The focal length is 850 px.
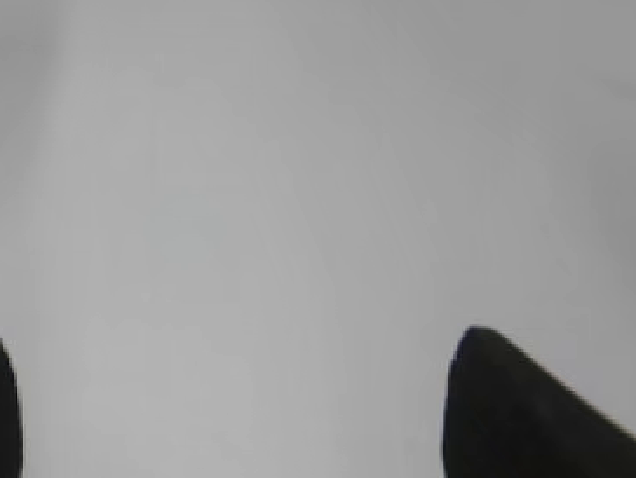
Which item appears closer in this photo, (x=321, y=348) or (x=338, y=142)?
(x=321, y=348)

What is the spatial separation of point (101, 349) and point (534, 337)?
17.9 centimetres

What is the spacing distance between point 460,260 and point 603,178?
8.9cm

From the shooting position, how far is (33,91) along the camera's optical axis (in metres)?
0.43

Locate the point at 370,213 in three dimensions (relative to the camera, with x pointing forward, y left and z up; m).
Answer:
(0.399, -0.024, 0.012)

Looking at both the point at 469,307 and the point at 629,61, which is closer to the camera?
the point at 469,307

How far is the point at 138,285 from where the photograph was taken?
14.46 inches

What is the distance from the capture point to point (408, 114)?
1.438ft

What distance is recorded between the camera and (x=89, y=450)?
322 mm

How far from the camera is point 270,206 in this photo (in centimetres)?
39.8

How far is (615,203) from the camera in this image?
0.41m

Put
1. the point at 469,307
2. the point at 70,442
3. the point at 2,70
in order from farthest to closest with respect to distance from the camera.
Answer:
the point at 2,70 > the point at 469,307 > the point at 70,442

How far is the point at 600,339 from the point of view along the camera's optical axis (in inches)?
14.51

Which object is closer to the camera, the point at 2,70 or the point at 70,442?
the point at 70,442

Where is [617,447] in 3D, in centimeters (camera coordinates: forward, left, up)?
(9.1, -3.0, -2.1)

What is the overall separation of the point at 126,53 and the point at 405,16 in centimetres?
15.6

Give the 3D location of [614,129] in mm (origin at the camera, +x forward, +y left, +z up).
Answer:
(441, -146, 54)

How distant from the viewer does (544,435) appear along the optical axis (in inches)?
3.64

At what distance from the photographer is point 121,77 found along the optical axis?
0.44 m

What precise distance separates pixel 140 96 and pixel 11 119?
0.215 ft

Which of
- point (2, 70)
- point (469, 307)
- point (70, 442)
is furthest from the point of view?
point (2, 70)

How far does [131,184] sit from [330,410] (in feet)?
0.48

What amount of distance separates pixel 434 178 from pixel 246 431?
157 mm
